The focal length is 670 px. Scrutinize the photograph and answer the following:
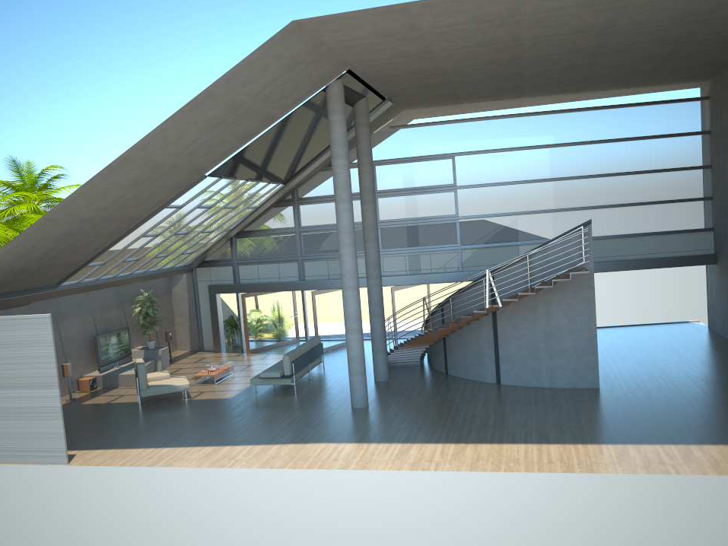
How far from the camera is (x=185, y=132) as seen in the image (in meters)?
12.0

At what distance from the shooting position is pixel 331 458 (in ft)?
37.5

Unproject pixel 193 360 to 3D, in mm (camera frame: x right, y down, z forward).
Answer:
(-5417, 2794, 21367)

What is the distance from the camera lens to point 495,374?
613 inches

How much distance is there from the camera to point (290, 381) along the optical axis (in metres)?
16.2

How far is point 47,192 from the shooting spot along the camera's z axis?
25252mm

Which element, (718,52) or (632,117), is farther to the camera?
(632,117)

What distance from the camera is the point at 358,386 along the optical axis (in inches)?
567

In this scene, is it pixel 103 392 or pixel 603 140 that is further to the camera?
pixel 603 140

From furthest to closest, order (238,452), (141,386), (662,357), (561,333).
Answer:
1. (662,357)
2. (141,386)
3. (561,333)
4. (238,452)

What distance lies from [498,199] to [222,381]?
941 centimetres

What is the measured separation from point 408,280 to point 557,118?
635cm

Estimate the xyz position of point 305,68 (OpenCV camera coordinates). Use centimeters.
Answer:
(-108, -378, 1246)

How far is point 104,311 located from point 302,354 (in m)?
6.58

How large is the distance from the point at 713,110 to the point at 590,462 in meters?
12.7

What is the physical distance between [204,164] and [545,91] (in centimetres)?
982

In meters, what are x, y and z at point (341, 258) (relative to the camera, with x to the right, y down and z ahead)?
(-0.48, -0.30, 14.28)

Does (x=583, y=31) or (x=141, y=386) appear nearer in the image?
(x=583, y=31)

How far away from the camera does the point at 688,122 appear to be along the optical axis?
19.3 meters

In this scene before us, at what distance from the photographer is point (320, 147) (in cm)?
1815

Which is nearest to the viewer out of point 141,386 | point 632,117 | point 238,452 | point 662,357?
point 238,452

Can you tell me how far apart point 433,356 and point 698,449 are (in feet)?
25.9

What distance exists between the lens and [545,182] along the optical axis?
774 inches
